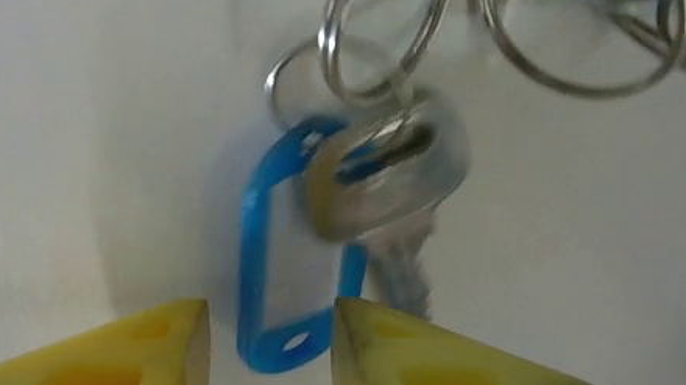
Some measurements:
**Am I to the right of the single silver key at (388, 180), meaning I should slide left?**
Nope.

